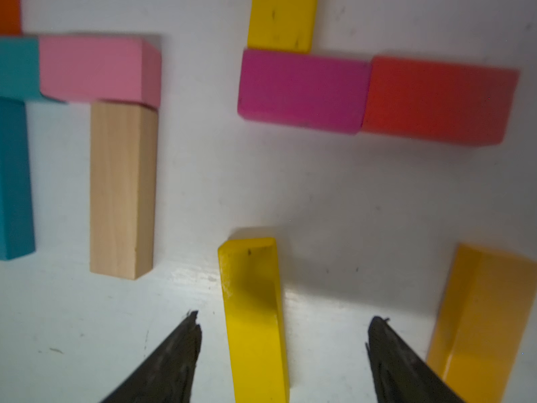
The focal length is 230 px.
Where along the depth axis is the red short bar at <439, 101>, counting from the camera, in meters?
approximately 0.099 m
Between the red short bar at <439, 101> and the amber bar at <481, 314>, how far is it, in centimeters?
approximately 9.5 cm
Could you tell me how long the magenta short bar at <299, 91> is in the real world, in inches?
approximately 2.4 in
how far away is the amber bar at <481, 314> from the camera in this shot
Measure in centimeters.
approximately 10.7 cm
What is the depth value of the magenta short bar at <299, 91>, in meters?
approximately 0.107 m
